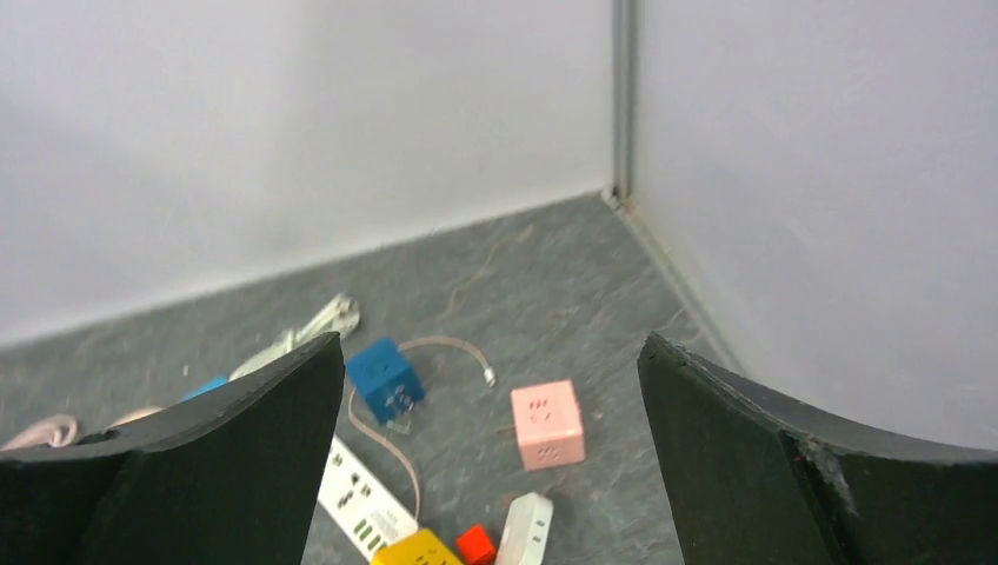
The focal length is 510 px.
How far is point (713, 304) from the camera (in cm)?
59.9
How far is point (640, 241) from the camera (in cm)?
69.9
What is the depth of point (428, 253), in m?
0.756
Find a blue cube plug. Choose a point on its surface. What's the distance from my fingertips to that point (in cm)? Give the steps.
Where the fingertips would meet: at (491, 341), depth: about 15.0 cm
Blue cube plug: at (379, 370), depth: about 53.8 cm
Ahead = object depth - fingertip depth = 53.8 - 15.0 = 38.8 cm
Right of the fingertips: about -12.2 cm
Down from the fingertips: about 7.4 cm
Distance = sqrt(ahead^2 + right^2 + down^2) = sqrt(38.8^2 + (-12.2)^2 + 7.4^2) = 41.3 cm
